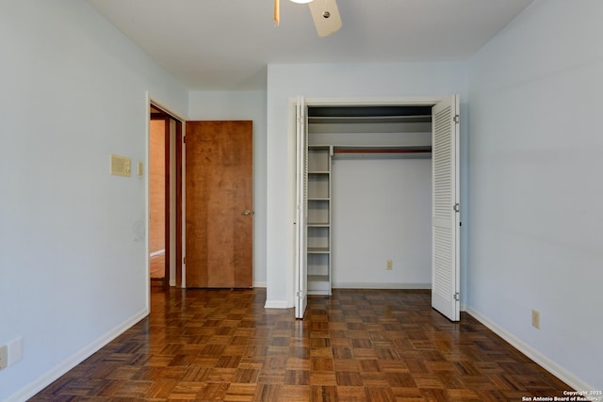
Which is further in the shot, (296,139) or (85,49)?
(296,139)

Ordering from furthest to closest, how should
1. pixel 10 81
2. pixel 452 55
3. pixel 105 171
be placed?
pixel 452 55, pixel 105 171, pixel 10 81

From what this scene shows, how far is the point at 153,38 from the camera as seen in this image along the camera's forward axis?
2.83 meters

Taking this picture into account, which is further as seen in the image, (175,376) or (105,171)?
(105,171)

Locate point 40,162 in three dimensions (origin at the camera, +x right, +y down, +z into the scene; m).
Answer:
(-1.49, -0.22, 1.90)

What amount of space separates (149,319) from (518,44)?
3808 mm

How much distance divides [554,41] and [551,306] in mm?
1685

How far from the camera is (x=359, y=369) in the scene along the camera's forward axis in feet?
6.98

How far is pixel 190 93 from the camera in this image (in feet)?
14.0

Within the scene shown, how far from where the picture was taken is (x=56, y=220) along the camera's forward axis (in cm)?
202

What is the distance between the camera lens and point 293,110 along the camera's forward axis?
329cm

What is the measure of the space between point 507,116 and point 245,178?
2782mm

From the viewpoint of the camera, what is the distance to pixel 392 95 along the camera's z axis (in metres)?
3.36

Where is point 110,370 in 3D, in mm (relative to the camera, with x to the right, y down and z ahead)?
(-1222, 1086, 2125)

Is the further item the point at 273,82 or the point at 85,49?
the point at 273,82

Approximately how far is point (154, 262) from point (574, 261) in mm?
5517

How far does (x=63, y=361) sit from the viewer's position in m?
2.08

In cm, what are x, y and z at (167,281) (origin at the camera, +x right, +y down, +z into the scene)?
(-172, 104, 425)

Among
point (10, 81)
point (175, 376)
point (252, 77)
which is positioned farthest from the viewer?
point (252, 77)

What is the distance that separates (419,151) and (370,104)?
0.96m

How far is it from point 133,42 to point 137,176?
46.3 inches

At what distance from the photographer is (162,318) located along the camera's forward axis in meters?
3.07

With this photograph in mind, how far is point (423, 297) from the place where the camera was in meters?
3.69
